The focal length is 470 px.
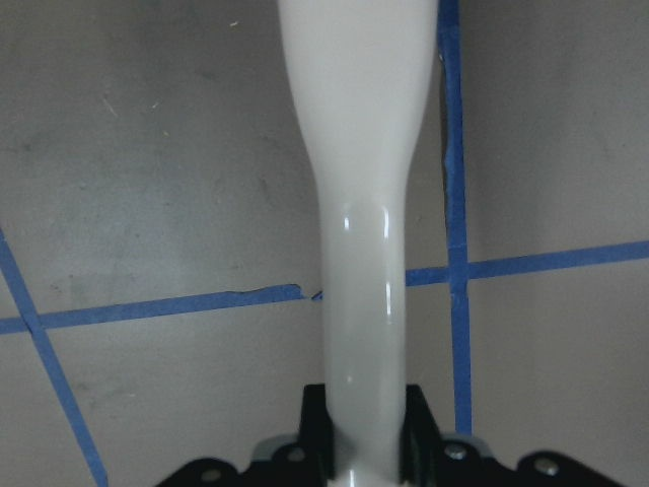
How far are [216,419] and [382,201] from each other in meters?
0.212

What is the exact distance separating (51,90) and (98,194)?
0.168 feet

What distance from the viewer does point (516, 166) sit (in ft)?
0.738

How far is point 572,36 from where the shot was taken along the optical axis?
202 mm

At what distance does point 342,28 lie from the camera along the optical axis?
13.2 cm

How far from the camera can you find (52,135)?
0.223m

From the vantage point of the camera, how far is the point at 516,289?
25.1 centimetres

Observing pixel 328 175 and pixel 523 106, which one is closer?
pixel 328 175

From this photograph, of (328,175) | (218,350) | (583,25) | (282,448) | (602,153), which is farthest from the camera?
(218,350)

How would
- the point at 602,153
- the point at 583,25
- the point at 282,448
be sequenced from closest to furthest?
the point at 282,448, the point at 583,25, the point at 602,153

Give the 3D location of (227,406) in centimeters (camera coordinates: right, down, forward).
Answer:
(-6.0, 9.8, 28.6)

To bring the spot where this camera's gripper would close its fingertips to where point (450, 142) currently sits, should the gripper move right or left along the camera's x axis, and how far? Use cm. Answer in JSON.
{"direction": "right", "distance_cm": 4.6}

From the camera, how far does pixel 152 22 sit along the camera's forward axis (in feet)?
0.667

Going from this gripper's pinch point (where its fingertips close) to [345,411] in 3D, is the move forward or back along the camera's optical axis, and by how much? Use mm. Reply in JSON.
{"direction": "back", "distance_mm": 22}

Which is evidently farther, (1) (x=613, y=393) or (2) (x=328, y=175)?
(1) (x=613, y=393)

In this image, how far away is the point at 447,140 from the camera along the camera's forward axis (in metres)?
0.220

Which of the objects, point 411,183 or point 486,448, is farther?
point 411,183

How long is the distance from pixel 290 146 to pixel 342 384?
0.124 m

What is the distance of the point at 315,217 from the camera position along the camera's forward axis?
0.237 metres

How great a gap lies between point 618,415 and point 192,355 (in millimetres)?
258

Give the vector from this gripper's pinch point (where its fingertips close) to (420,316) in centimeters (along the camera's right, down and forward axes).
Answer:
(4.0, -1.9, 9.8)

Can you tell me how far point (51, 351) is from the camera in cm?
27.3

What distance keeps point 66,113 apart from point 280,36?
0.107 metres

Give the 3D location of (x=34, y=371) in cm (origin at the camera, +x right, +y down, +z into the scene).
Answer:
(-17.3, 7.5, 27.9)

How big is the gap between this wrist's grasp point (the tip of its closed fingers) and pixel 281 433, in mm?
151

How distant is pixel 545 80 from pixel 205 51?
0.151 m

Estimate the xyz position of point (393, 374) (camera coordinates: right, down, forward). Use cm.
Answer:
(2.0, 3.9, 14.1)
